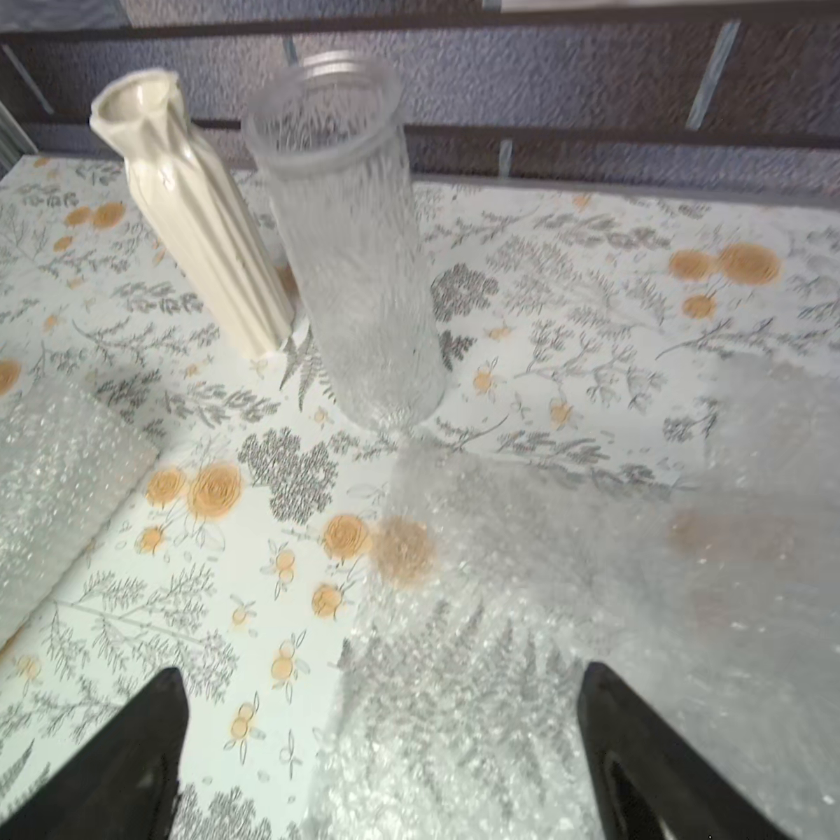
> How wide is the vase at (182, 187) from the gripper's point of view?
5.8 cm
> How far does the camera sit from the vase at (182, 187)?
28.0 cm
